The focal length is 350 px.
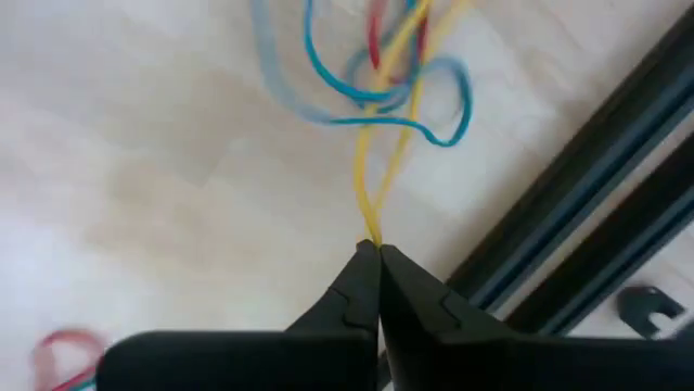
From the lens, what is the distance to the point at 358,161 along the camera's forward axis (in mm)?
157

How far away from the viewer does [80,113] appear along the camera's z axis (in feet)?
0.431

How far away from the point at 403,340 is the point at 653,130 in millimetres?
158

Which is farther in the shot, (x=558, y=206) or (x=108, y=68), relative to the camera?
(x=558, y=206)

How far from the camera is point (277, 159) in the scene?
0.151 metres

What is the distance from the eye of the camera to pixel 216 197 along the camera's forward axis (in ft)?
0.503

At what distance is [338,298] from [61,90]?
0.434 feet

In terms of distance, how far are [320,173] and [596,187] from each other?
0.423 feet

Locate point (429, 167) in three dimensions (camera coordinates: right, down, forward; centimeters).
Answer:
(3.8, -1.4, 16.3)

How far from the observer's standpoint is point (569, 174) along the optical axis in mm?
163

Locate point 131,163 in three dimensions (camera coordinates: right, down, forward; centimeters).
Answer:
(-8.8, -1.4, 14.2)

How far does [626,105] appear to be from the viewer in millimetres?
155

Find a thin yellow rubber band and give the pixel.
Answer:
(380, 163)

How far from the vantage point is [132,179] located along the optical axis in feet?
0.475

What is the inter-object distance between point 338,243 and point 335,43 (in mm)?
90

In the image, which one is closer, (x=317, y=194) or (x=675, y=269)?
(x=317, y=194)

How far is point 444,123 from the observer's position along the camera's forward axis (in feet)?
0.509
